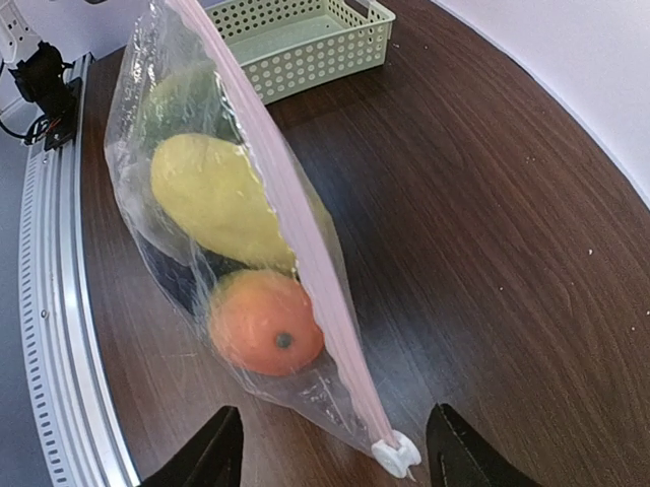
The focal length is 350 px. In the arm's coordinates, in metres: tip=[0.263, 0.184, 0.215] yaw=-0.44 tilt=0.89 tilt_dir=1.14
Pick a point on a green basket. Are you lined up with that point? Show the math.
Green basket: pixel (315, 45)
Spot straight below the gripper: (339, 412)
Error right in the picture ≈ -0.018 m
Error up in the picture ≈ 0.392 m
Picture right, in the arm's axes = (cos(yaw), sin(yaw)) = (cos(-0.44), sin(-0.44)) = (0.905, -0.426)
Picture up, in the arm's axes = (-sin(yaw), cos(yaw)) = (0.426, 0.905)
Move = error right × picture right + error up × picture up = -0.018 × (0.905, -0.426) + 0.392 × (0.426, 0.905) = (0.151, 0.362) m
Target = tip + move = (0.263, 0.184) + (0.151, 0.362) = (0.414, 0.546) m
Distance to move = √(0.151² + 0.362²) = 0.392 m
Lined up (within 0.02 m)? 0.392 ≥ 0.02, so no
